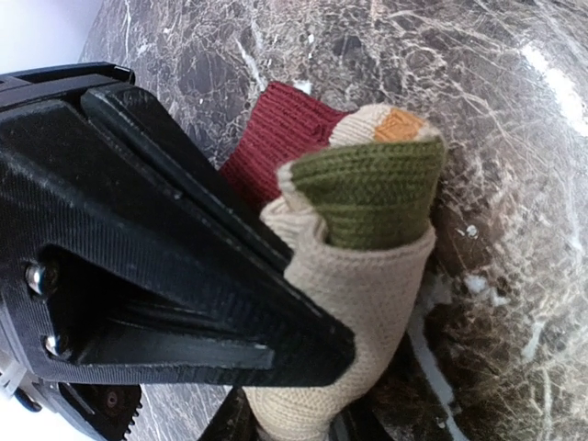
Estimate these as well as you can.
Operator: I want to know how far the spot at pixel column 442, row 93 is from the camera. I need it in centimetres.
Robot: 7.0 cm
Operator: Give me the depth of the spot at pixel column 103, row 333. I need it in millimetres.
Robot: 62 mm
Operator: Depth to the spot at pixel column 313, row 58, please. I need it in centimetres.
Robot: 9.5 cm
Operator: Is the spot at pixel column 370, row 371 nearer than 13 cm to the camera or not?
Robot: yes
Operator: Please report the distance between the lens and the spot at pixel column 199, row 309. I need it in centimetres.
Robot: 5.0 cm
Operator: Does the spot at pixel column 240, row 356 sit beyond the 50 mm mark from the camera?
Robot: yes
